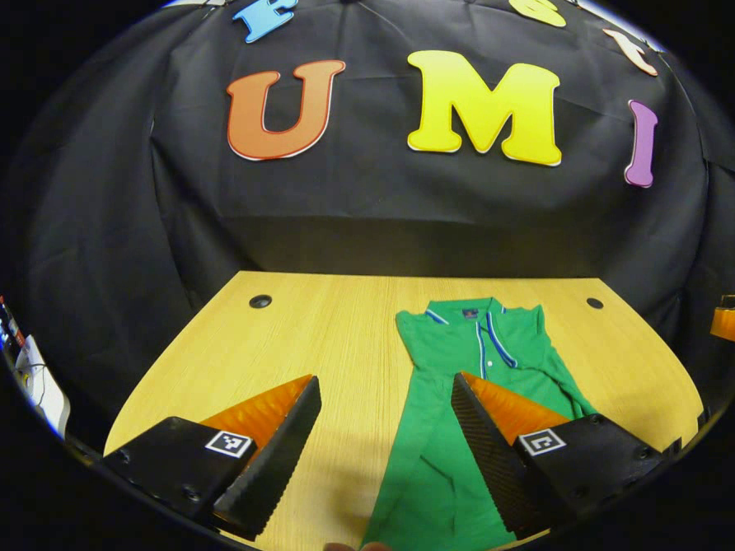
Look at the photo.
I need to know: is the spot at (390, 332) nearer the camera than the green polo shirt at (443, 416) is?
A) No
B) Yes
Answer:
A) No
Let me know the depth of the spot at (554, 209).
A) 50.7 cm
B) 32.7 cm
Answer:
A) 50.7 cm
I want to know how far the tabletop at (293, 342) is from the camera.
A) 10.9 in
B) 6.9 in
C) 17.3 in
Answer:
C) 17.3 in
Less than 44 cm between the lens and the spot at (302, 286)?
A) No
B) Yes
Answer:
A) No
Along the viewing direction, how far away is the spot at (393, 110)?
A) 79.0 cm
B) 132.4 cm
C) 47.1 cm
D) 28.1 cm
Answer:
C) 47.1 cm
